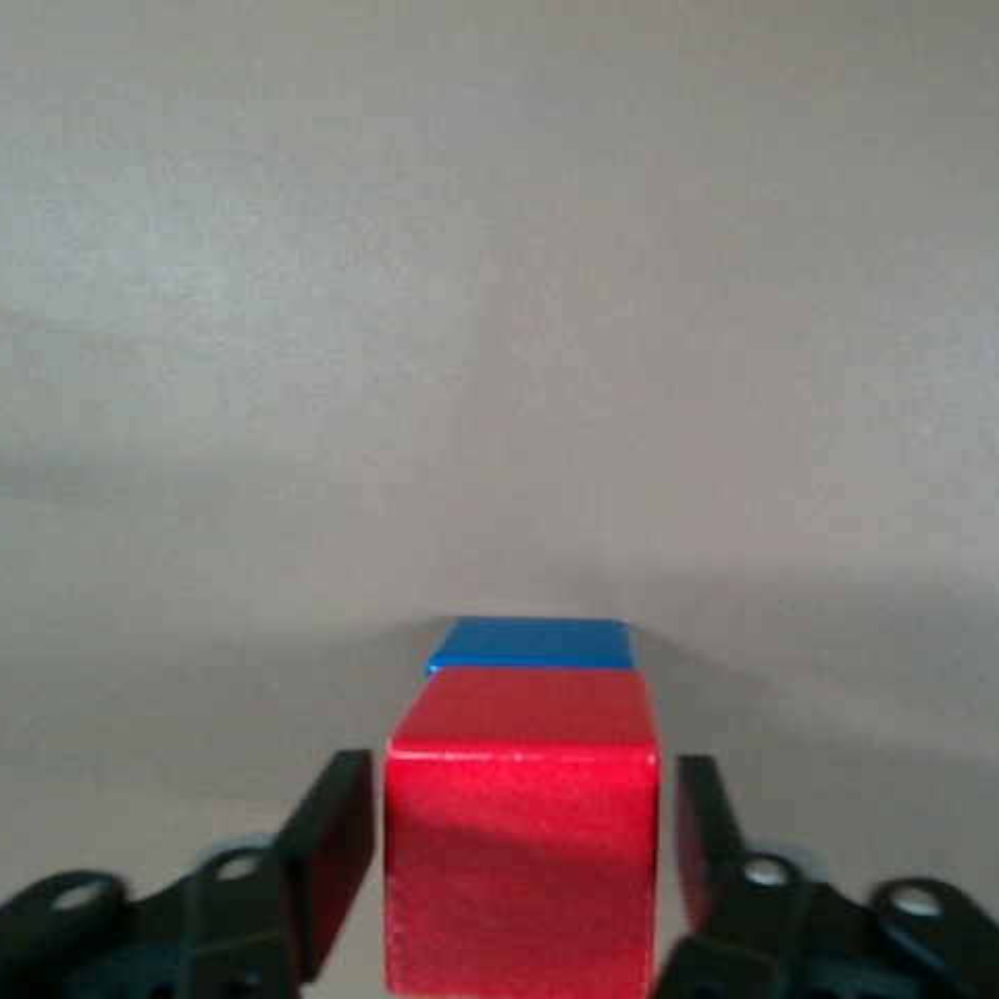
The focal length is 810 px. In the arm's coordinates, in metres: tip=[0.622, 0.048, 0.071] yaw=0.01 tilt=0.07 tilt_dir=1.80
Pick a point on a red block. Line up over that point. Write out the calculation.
Red block: at (521, 856)
Where the gripper would land: (530, 796)
Offset right in the picture ≈ 0.000 m
Offset up in the picture ≈ 0.001 m
Picture right, in the arm's axes = (cos(yaw), sin(yaw)) = (cos(0.01), sin(0.01)) = (1.000, 0.010)
Picture up, in the arm's axes = (-sin(yaw), cos(yaw)) = (-0.010, 1.000)
Move = offset right · picture right + offset up · picture up = 0.000 · (1.000, 0.010) + 0.001 · (-0.010, 1.000) = (0.000, 0.001) m
New position = tip + move = (0.622, 0.048) + (0.000, 0.001) = (0.622, 0.049) m
Length of the move = √(0.000² + 0.001²) = 0.001 m
Lined up before moving (within 0.02 m)? 0.001 < 0.02, so yes
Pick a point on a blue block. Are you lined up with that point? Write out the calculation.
Blue block: at (533, 642)
Where the gripper would land: (530, 796)
Offset right in the picture ≈ -0.003 m
Offset up in the picture ≈ 0.022 m
Picture right, in the arm's axes = (cos(yaw), sin(yaw)) = (cos(0.01), sin(0.01)) = (1.000, 0.010)
Picture up, in the arm's axes = (-sin(yaw), cos(yaw)) = (-0.010, 1.000)
Move = offset right · picture right + offset up · picture up = -0.003 · (1.000, 0.010) + 0.022 · (-0.010, 1.000) = (-0.003, 0.022) m
New position = tip + move = (0.622, 0.048) + (-0.003, 0.022) = (0.619, 0.070) m
Length of the move = √((-0.003)² + 0.022²) = 0.022 m
Lined up (within 0.02 m)? 0.022 ≥ 0.02, so no
